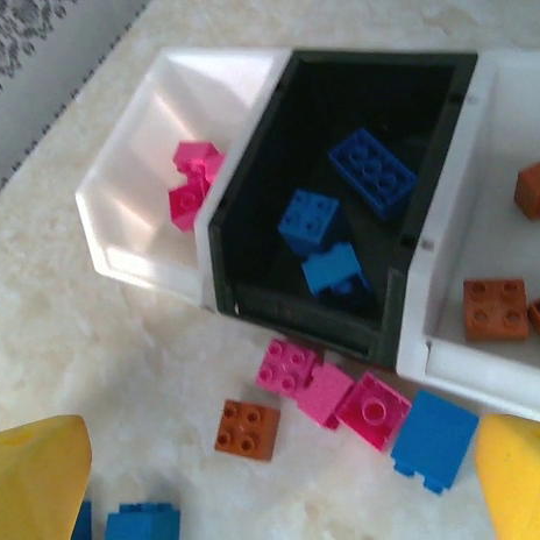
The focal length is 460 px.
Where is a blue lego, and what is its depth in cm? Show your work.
Position in the image: (432, 446)
Edges: (419, 473), (450, 403)
Size in pixels = √((450 − 419)² + (473 − 403)²) = 77 px
Real size ≈ 3.8 cm
Depth = focal length × real size / size in pixels = 460 × 3.8 / 77 = 22.7 cm
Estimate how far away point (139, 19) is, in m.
0.546
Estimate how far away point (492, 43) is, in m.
0.351
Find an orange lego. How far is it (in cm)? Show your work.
Position in the image: (494, 302)
Edges: (495, 280), (496, 339)
Size in pixels = √((496 − 495)² + (339 − 280)²) = 59 px
Real size ≈ 3.3 cm
Depth = focal length × real size / size in pixels = 460 × 3.3 / 59 = 25.7 cm
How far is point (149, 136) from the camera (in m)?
0.363
